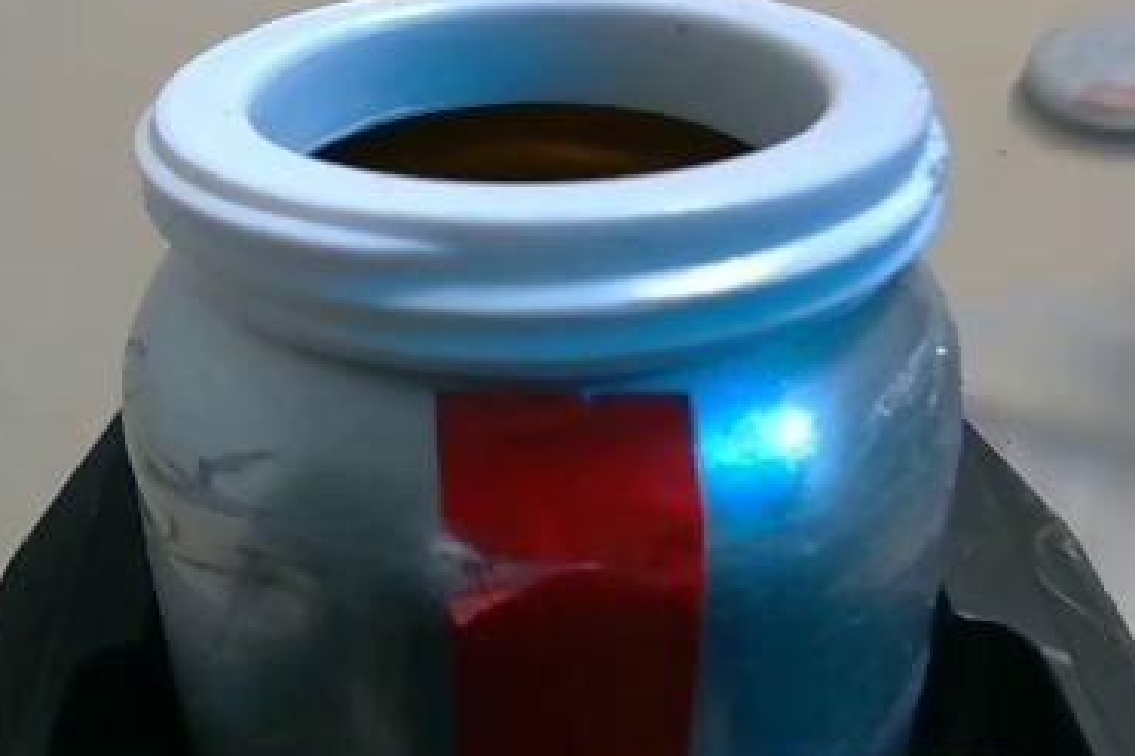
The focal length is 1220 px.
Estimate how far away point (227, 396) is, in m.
0.07
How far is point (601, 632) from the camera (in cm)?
6.9
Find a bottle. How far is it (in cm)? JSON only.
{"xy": [546, 390], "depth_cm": 7.0}
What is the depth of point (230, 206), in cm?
7.2
